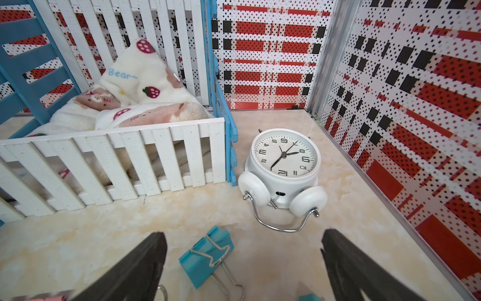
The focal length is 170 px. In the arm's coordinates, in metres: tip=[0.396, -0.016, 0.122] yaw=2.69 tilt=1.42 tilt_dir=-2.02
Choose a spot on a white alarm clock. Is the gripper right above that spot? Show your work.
White alarm clock: pixel (278, 181)
Spot straight below the gripper: below the image
Error right in the image ≈ 0.046 m
Error up in the image ≈ 0.105 m
Image right, in the arm's axes = (cos(yaw), sin(yaw)) = (cos(2.69), sin(2.69)) = (-0.900, 0.436)
Image up, in the arm's axes = (-sin(yaw), cos(yaw)) = (-0.436, -0.900)
Move = error right * image right + error up * image up = 0.046 * (-0.900, 0.436) + 0.105 * (-0.436, -0.900) = (-0.087, -0.074) m
Goal = tip + move = (0.396, -0.016) + (-0.087, -0.074) = (0.309, -0.090) m
Distance to move = sqrt((-0.087)^2 + (-0.074)^2) = 0.114 m
Lined up (within 0.02 m)? 0.114 >= 0.02, so no
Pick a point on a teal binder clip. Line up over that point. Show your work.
Teal binder clip: pixel (209, 252)
Spot straight below the gripper: below the image
Error right in the image ≈ -0.032 m
Error up in the image ≈ 0.034 m
Image right, in the arm's axes = (cos(yaw), sin(yaw)) = (cos(2.69), sin(2.69)) = (-0.900, 0.436)
Image up, in the arm's axes = (-sin(yaw), cos(yaw)) = (-0.436, -0.900)
Move = error right * image right + error up * image up = -0.032 * (-0.900, 0.436) + 0.034 * (-0.436, -0.900) = (0.014, -0.045) m
Goal = tip + move = (0.396, -0.016) + (0.014, -0.045) = (0.410, -0.061) m
Distance to move = sqrt(0.014^2 + (-0.045)^2) = 0.047 m
Lined up already (within 0.02 m)? 0.047 >= 0.02, so no
